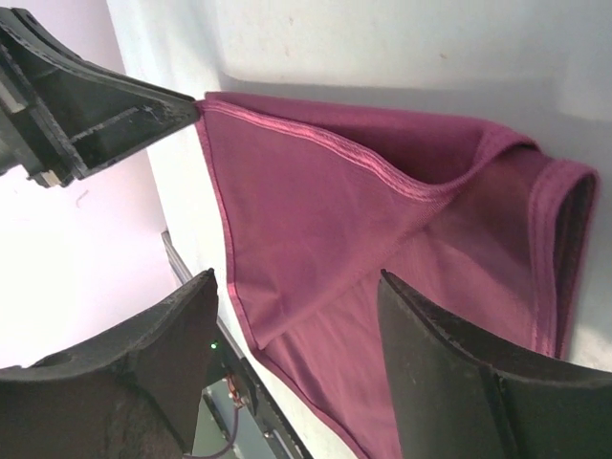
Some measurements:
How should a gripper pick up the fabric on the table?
Pinch it gently at an edge or corner and lift slowly so that it can unfold without snagging.
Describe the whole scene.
A maroon cloth lies folded and a little rumpled on a pale surface. A dark gripper tip is at its corner on the left, and two dark, rounded shapes stick up from the bottom edge of the view. Past the edge of the surface, there is a pale area and some dark items lower down.
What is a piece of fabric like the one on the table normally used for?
Wiping or drying things
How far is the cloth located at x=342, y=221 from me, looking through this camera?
19.7cm.
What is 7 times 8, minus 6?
7 times 8 is 56, and taking away 6 leaves 50.
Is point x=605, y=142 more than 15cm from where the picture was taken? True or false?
False.
